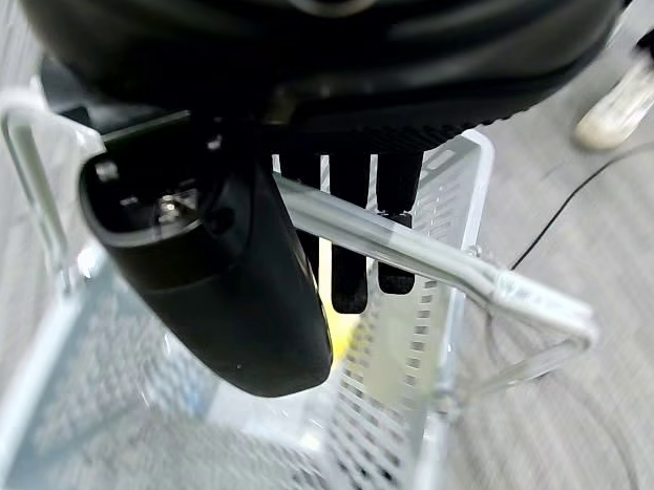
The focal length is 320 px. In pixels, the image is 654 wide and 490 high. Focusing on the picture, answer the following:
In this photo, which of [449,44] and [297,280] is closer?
[449,44]

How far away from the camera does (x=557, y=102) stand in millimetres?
890

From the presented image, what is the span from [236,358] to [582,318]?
0.447 ft

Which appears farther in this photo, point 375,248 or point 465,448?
point 465,448

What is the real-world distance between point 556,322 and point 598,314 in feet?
2.383

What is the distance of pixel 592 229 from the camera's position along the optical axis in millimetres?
739

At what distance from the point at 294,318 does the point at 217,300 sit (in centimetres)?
2.2

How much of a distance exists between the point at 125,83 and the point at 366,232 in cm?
7.2

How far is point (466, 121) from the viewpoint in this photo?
0.062 metres

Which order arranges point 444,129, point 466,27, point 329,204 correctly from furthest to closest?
point 329,204 > point 444,129 > point 466,27

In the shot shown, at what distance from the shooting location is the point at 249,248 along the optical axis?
2.37 inches

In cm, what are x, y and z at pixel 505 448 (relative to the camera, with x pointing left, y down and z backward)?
(-31.5, 36.0, -54.8)

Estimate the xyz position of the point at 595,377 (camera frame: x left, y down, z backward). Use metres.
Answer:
(-0.519, 0.255, -0.598)

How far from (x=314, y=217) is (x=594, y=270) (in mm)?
845

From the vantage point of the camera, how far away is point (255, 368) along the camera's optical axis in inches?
3.29

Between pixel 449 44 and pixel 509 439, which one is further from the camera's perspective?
pixel 509 439

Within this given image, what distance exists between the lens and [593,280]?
684 mm

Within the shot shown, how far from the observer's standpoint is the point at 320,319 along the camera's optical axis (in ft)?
0.304

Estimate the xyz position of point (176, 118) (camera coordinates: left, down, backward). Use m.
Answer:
(0.025, -0.021, -0.054)

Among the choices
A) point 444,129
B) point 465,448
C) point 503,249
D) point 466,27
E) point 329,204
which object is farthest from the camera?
point 503,249

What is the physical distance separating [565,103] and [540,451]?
883mm

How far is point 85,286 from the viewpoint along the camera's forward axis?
19.5cm

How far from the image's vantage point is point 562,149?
2.689 feet
